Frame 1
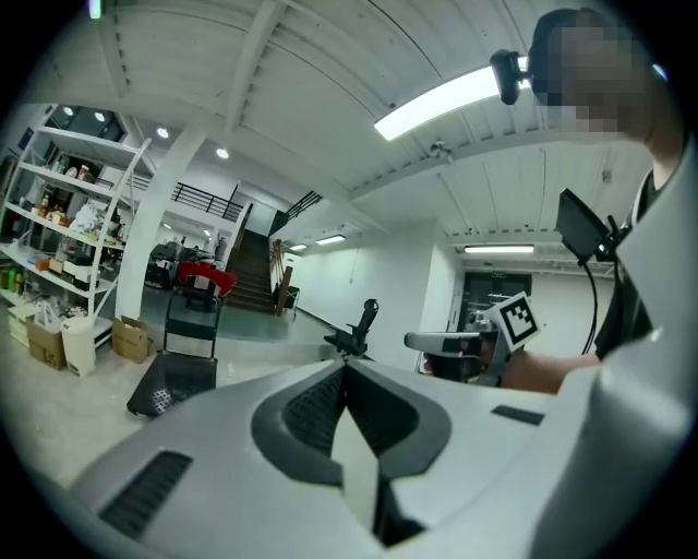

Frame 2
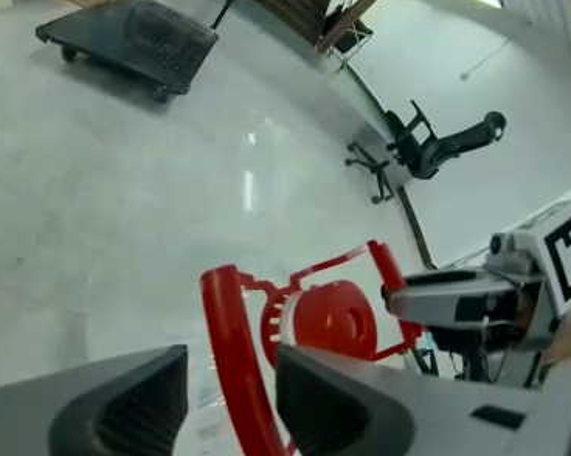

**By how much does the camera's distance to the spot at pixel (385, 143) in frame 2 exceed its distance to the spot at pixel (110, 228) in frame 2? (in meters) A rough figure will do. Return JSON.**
{"result_m": 1.8}

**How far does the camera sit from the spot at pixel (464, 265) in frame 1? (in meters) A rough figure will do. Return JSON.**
{"result_m": 3.9}

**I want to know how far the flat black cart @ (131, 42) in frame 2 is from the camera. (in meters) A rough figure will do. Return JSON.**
{"result_m": 0.6}

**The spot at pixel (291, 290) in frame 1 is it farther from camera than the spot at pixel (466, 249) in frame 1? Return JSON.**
{"result": true}

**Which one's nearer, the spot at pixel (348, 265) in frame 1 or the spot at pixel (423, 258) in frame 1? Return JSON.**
{"result": "spot at pixel (423, 258) in frame 1"}

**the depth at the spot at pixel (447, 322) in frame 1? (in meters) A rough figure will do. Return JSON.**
{"result_m": 3.3}

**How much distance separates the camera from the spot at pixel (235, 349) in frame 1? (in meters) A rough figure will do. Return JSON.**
{"result_m": 1.8}

